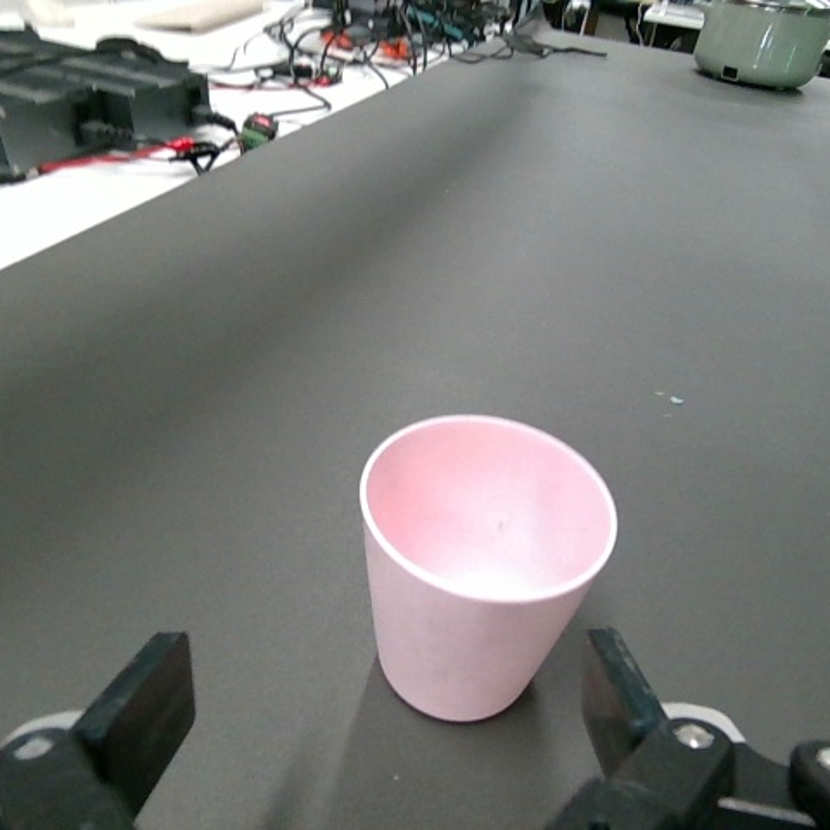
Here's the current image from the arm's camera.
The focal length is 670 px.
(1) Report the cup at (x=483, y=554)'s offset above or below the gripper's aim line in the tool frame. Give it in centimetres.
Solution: up: 0.8
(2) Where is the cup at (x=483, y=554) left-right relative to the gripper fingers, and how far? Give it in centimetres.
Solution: right: 2.8
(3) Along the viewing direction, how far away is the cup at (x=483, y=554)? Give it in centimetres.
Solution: 24.2
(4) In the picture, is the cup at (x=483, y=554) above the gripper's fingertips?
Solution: yes
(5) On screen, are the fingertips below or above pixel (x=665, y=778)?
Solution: above
